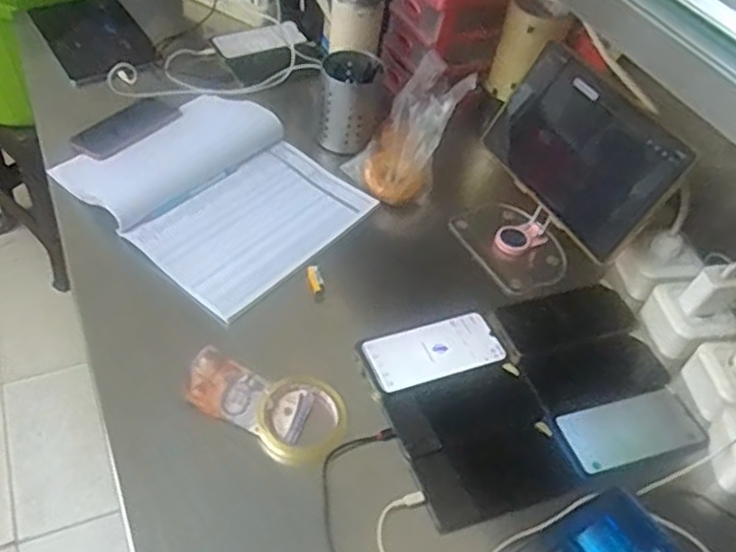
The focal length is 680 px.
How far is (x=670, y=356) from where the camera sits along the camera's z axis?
2.812 ft

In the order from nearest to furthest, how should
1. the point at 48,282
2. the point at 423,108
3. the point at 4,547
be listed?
the point at 423,108, the point at 4,547, the point at 48,282

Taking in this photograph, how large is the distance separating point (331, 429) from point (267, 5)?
84.5 cm

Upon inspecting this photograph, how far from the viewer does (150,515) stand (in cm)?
65.8

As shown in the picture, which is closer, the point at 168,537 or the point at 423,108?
the point at 168,537

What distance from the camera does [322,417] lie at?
72.9 cm

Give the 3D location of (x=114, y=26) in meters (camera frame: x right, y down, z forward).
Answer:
(-0.563, -0.554, 1.473)

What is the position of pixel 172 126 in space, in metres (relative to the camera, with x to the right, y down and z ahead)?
(-0.299, -0.229, 1.023)

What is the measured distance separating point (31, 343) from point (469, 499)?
1240 mm

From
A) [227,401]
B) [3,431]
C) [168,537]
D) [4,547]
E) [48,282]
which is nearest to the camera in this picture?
[168,537]

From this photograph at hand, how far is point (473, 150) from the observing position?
1.197m

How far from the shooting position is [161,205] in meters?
0.904

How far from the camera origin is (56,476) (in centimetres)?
138.5

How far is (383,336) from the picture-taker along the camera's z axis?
821mm

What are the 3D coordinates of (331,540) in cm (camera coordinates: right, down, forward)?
(-3.7, 25.8, 66.7)

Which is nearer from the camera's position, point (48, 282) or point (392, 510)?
point (392, 510)

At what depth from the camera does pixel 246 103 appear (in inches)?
41.03

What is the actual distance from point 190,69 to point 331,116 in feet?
0.997

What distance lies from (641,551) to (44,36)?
54.07 inches

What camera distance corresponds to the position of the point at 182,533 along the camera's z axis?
65.8 cm

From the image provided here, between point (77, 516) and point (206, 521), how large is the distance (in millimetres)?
831

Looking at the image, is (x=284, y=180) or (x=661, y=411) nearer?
(x=661, y=411)

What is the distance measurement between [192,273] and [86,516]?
30.59 inches
